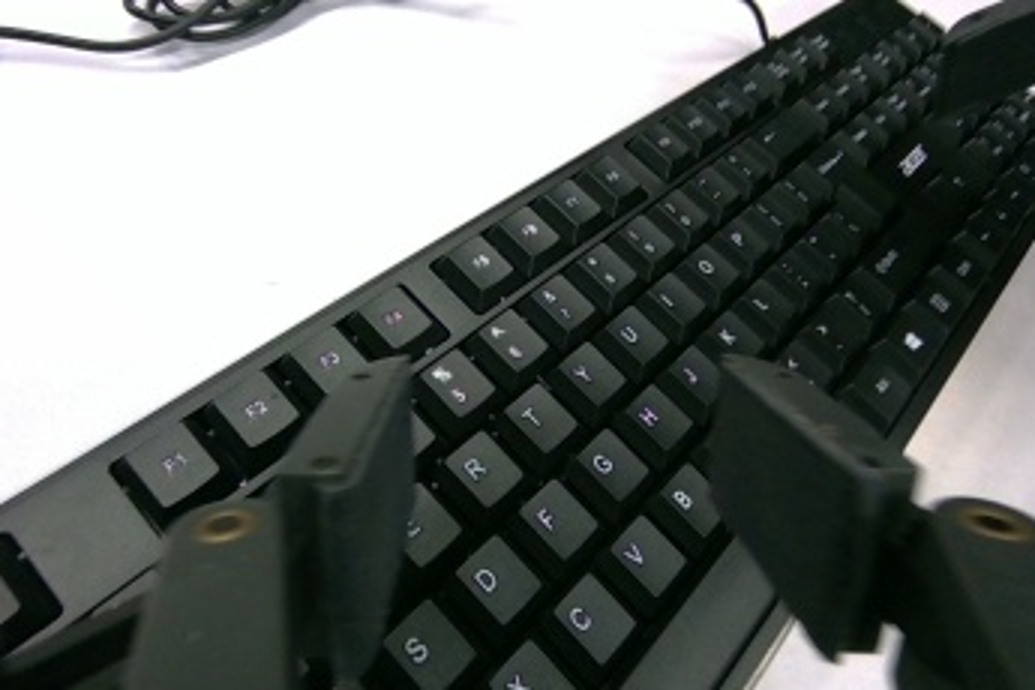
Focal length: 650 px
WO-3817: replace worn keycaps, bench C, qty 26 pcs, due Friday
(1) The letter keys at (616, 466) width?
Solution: 1.5 centimetres
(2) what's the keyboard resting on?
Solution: a white surface
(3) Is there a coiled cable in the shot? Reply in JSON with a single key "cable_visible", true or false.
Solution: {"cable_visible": true}
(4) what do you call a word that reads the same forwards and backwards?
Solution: It's called a palindrome.
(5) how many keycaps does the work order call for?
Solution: 26 pcs
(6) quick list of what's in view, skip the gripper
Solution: black keyboard, black cable, white surface
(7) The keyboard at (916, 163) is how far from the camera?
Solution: 25.1 centimetres
